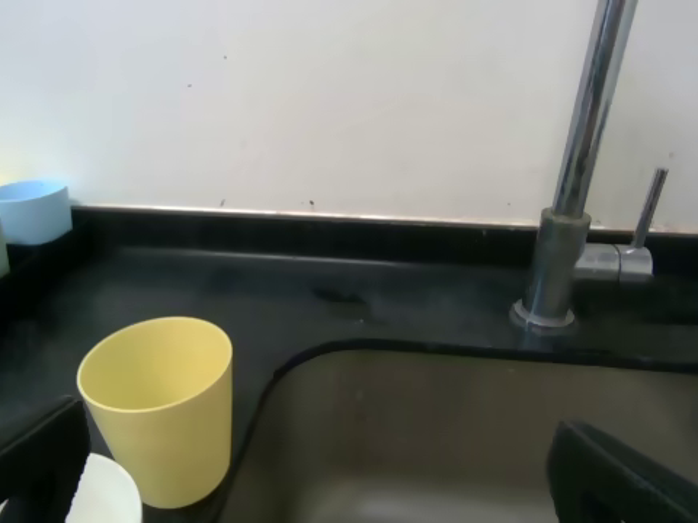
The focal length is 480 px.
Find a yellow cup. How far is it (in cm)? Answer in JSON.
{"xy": [156, 371], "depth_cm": 27.9}
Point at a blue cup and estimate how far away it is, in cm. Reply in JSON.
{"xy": [31, 202], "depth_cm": 46.9}
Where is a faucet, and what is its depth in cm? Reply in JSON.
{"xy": [541, 311], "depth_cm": 40.8}
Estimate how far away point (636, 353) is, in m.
0.375
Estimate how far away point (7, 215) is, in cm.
46.6
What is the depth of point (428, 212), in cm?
50.3
